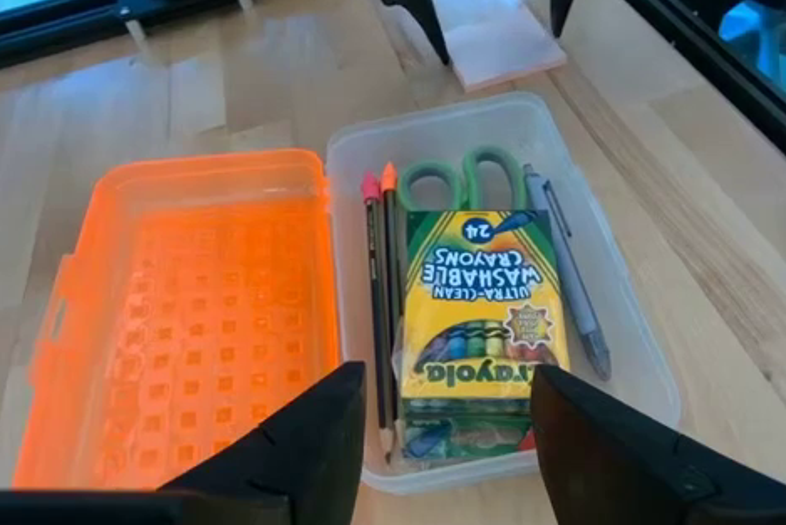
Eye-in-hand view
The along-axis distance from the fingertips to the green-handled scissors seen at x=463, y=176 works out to 24.5 centimeters.
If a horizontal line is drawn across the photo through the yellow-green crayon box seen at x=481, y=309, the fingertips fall below it.
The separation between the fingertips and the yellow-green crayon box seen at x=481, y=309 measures 13.5 centimeters.
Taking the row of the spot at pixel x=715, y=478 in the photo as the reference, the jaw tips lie above it.
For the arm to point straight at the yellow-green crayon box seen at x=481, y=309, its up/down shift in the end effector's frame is 3.2 centimeters down.
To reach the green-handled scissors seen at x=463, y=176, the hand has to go right.
